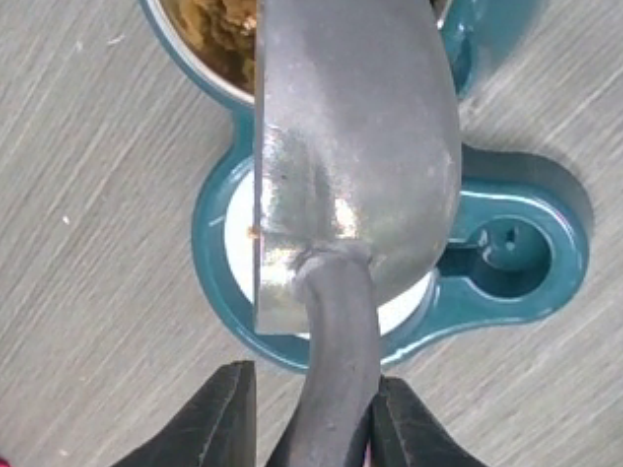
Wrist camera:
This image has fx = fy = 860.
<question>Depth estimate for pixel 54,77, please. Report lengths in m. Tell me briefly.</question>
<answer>The depth is 0.401 m.</answer>
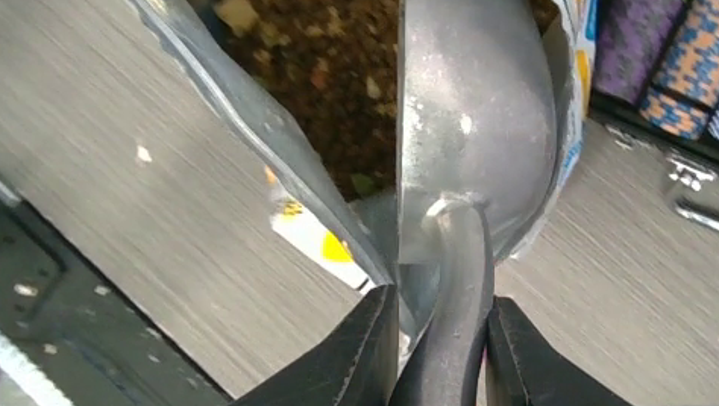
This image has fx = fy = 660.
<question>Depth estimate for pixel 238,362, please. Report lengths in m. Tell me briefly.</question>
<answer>The depth is 0.532 m.</answer>
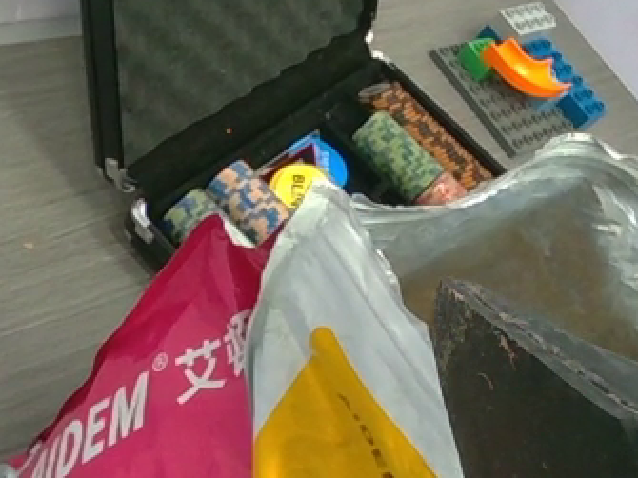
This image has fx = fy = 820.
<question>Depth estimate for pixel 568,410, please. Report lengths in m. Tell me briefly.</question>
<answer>The depth is 0.100 m.</answer>
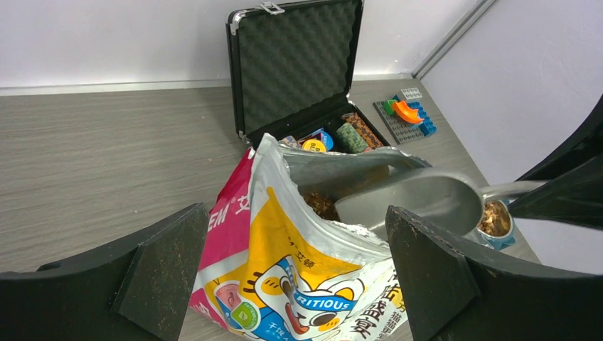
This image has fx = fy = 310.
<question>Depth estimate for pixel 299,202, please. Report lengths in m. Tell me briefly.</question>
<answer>The depth is 0.214 m.</answer>
